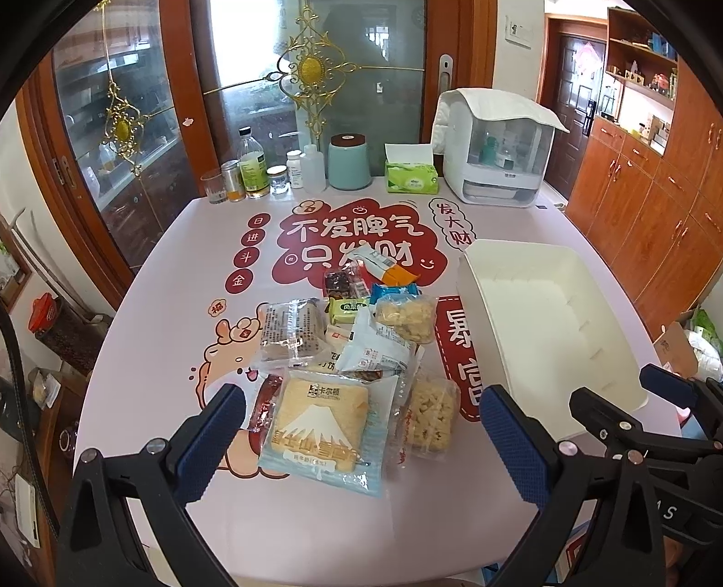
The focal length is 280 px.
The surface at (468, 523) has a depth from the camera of 9 inches.
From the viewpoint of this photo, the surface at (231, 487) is 10 inches away.
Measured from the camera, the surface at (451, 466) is 11 inches away.
